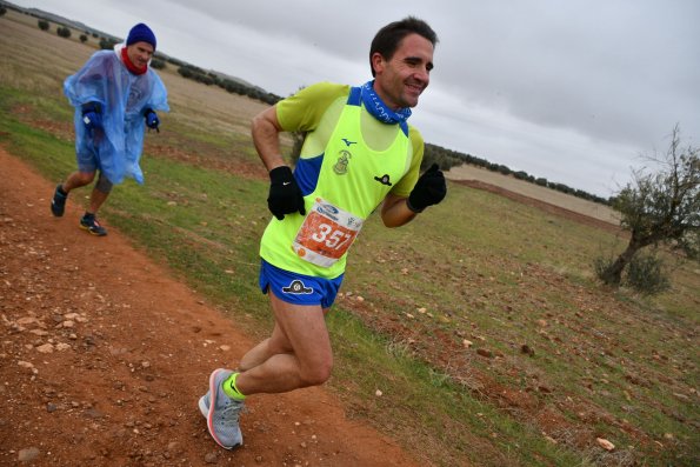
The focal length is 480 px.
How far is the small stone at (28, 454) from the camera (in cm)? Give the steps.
Edges: (17, 457), (40, 452)
Real span: about 12.2 cm
Apparent span = sqrt((40 - 17)^2 + (457 - 452)^2) = 24 px
Distance from the camera = focal length * real span / apparent span = 480 * 12.2 / 24 = 244.0 cm
